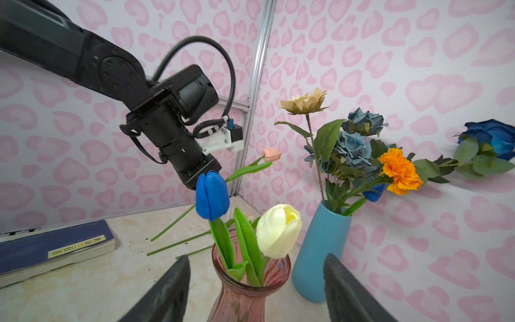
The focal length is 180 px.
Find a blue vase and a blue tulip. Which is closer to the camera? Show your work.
Blue vase: at (328, 230), depth ≈ 39.2 cm
Blue tulip: at (213, 202), depth ≈ 16.2 cm
Compare the depths: 16.2 < 39.2
Answer: blue tulip
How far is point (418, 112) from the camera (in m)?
0.42
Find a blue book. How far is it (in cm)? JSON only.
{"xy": [45, 256], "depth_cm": 36.9}
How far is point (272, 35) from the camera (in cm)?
74.8
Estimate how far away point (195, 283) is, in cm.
40.7
